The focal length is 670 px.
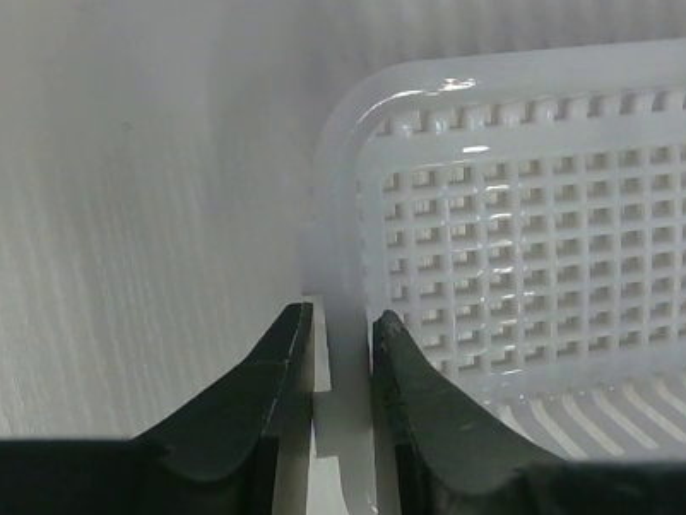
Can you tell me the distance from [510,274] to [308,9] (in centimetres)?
8.7

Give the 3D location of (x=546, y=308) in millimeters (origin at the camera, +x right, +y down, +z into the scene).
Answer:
(57, 14, 187)

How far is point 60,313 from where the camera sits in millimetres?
164

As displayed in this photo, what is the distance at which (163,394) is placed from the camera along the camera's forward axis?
0.566 ft

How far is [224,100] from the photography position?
16.2cm

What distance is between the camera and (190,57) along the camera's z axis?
0.159m

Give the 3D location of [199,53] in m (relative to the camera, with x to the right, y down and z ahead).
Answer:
(-0.035, -0.049, 0.159)

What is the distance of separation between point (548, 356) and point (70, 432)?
0.130 metres

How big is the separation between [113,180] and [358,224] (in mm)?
61

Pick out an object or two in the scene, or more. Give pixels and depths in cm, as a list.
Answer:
- tray (464, 105): 16.8 cm

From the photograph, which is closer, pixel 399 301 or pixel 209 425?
pixel 209 425

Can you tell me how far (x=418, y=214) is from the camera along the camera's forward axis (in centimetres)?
17.5

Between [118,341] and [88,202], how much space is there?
0.117 feet

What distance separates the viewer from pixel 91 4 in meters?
0.152

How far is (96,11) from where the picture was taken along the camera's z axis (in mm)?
153

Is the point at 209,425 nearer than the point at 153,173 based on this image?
Yes

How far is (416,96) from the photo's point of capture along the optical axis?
165mm

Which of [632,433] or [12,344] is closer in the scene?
[12,344]
